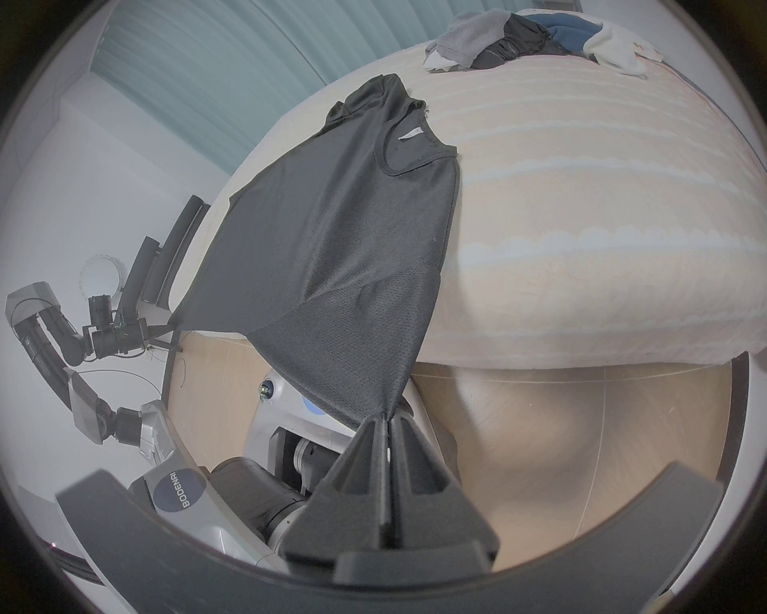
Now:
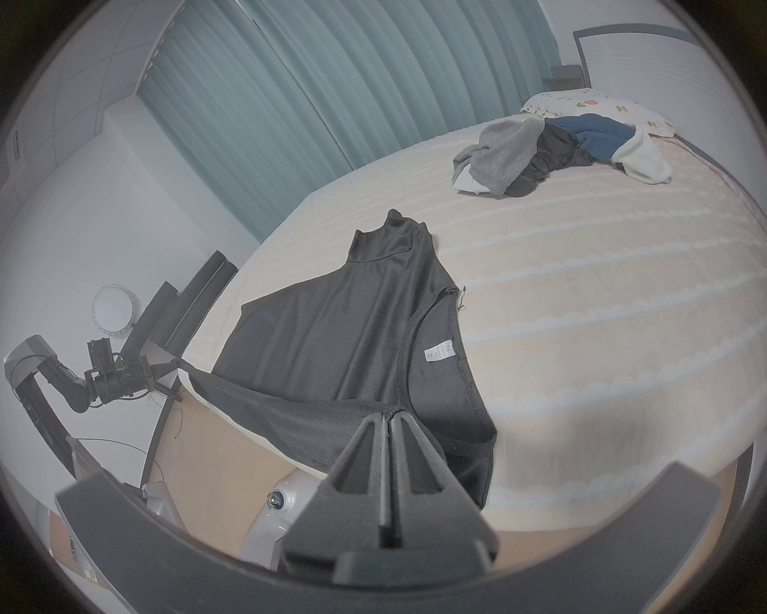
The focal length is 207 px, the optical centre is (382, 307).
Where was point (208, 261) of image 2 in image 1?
[185, 207]
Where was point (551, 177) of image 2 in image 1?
[520, 58]
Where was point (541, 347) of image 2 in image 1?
[500, 139]
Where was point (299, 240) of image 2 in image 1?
[274, 147]
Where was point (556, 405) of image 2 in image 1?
[521, 170]
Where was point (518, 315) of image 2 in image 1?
[478, 126]
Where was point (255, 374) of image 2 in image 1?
[235, 251]
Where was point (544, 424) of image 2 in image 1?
[511, 184]
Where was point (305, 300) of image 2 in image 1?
[280, 178]
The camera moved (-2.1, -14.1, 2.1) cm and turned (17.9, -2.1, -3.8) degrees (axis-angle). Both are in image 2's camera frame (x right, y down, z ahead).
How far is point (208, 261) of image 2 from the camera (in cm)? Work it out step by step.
Same point in image 1: (185, 207)
Lens distortion: too large to triangulate
Depth by eye ~ 183.9 cm
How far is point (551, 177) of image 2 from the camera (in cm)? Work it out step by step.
Same point in image 1: (520, 58)
Lens distortion: too large to triangulate
Depth by eye ~ 30.7 cm
